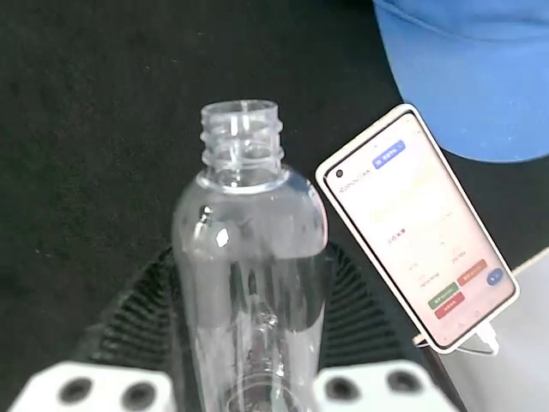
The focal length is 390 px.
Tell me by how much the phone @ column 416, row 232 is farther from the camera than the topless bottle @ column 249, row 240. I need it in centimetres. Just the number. 14.3
